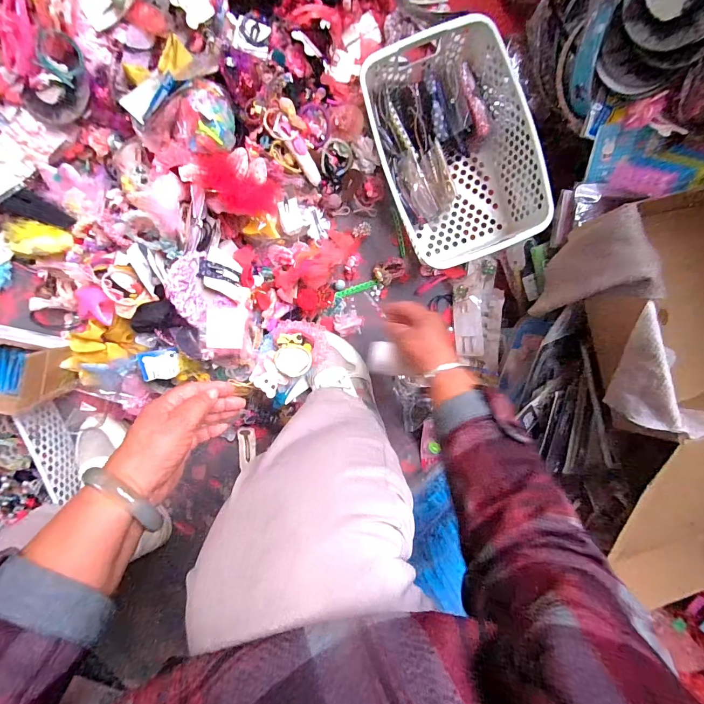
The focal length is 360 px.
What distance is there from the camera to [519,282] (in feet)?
1.891

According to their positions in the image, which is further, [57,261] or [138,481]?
[57,261]

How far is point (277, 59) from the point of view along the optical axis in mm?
492

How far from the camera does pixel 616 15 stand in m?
0.402

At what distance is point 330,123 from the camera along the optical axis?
1.796ft

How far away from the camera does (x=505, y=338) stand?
571 millimetres

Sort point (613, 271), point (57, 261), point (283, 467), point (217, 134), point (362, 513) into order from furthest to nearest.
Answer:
point (57, 261), point (217, 134), point (613, 271), point (283, 467), point (362, 513)

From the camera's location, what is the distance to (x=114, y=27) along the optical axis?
0.474 m

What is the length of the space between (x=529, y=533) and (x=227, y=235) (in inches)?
19.68

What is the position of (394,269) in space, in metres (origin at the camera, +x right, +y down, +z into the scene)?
(0.069, -0.135, 0.595)

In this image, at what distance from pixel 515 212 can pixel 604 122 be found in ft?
0.475

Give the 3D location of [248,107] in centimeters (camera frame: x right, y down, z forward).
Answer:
(-14.3, -33.9, 50.2)

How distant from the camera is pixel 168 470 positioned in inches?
12.25

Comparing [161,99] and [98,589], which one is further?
[161,99]

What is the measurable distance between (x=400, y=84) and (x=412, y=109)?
0.038 meters

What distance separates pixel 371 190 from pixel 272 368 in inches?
12.51

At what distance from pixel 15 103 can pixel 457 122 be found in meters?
0.600

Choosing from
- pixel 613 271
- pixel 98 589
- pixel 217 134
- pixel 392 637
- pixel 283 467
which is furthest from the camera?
pixel 217 134

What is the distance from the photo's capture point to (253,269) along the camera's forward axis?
54.1cm

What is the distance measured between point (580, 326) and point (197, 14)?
0.658m

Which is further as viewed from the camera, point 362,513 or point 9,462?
point 9,462

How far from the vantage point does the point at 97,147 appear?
523 mm

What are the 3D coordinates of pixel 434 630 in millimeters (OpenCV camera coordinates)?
(34, 115, 150)
